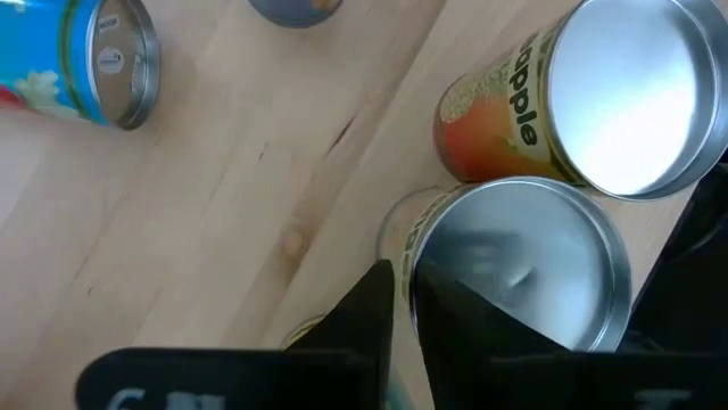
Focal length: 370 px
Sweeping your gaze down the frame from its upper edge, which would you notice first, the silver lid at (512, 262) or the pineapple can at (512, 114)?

The pineapple can

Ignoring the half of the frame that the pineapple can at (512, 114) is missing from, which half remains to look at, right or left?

Right

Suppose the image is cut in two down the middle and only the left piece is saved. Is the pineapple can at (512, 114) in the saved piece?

No

